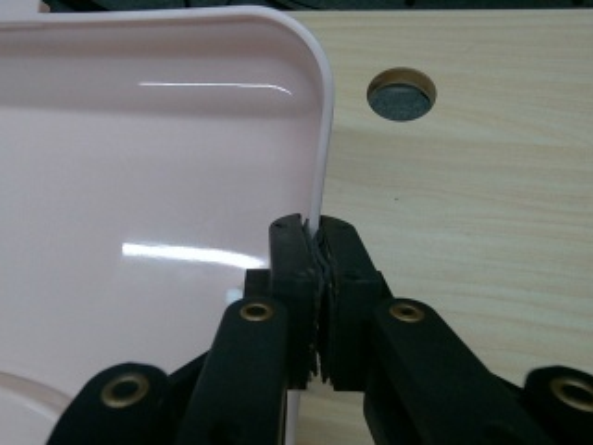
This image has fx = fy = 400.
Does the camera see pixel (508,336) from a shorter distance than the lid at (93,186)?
no
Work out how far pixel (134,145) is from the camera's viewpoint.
roughly 0.184 m
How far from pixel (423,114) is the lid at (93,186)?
roughly 0.226 m
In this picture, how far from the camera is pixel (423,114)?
roughly 0.296 m
